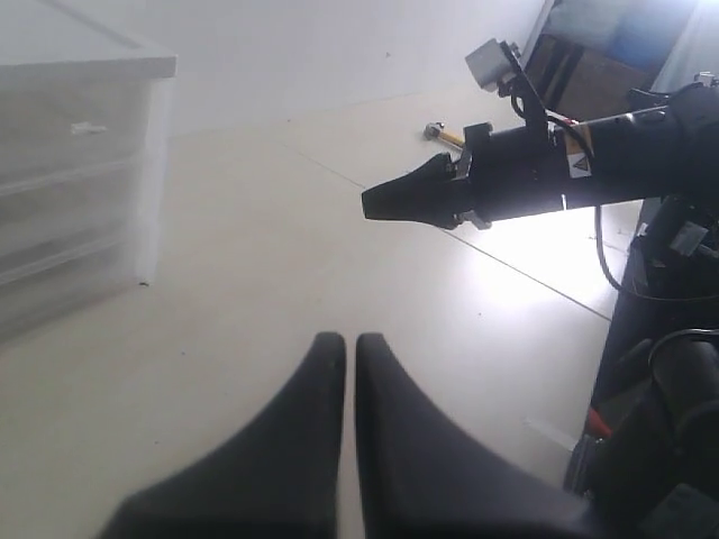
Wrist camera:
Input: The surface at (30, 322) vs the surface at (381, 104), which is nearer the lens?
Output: the surface at (30, 322)
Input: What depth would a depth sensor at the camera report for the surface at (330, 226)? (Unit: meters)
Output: 0.791 m
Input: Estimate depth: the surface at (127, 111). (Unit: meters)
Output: 0.452 m
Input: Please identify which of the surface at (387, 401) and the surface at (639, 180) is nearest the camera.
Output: the surface at (387, 401)
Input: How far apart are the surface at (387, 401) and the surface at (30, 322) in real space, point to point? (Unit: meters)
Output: 0.491 m
